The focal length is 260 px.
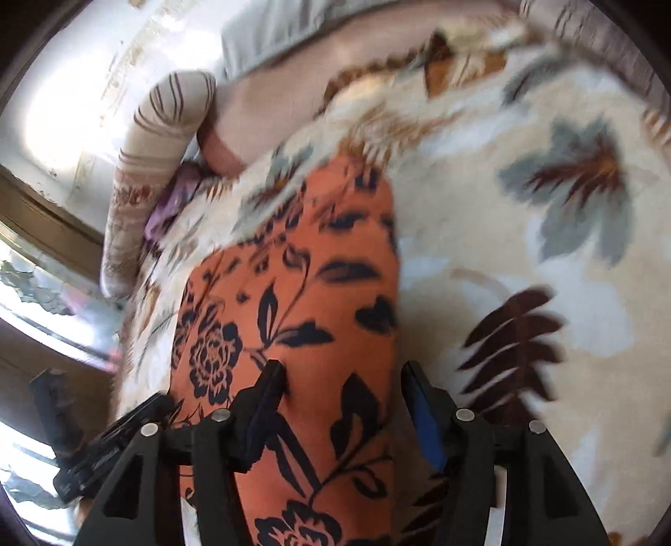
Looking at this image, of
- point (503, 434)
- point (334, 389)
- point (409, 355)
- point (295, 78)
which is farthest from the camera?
point (295, 78)

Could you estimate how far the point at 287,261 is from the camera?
149 mm

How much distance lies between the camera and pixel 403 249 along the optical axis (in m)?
0.17

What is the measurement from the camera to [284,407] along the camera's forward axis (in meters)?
0.10

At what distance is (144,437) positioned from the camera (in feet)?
0.18

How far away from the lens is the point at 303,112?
35.7 cm

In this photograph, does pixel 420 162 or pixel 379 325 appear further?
pixel 420 162

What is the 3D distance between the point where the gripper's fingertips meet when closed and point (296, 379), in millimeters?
32

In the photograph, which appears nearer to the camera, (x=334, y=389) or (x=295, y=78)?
(x=334, y=389)

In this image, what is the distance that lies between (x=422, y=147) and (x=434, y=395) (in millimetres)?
209

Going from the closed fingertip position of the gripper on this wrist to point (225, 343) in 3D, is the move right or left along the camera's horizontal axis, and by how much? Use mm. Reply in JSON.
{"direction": "left", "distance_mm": 76}

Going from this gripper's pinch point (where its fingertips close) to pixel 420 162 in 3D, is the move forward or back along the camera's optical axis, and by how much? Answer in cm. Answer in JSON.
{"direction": "forward", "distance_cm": 6.5}

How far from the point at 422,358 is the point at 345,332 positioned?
5.0 cm

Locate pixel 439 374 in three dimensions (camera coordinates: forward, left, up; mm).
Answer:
(120, -51, -42)

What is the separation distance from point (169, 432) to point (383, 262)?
119 mm

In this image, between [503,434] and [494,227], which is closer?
[503,434]

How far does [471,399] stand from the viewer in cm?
10.4

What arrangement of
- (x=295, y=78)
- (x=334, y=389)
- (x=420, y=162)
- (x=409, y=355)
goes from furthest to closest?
(x=295, y=78), (x=420, y=162), (x=409, y=355), (x=334, y=389)

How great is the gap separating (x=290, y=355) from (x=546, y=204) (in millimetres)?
175

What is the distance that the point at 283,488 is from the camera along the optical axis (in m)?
0.08

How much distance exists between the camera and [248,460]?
0.07 meters

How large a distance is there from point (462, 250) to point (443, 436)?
0.361 feet

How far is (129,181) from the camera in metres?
0.34

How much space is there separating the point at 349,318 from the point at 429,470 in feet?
0.27

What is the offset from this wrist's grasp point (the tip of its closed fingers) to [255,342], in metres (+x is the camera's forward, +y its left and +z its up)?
(0.008, 0.047, 0.009)

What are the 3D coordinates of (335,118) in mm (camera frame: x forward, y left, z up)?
(294, 4, 234)

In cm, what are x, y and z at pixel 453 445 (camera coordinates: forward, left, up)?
(6.4, -3.5, -4.7)
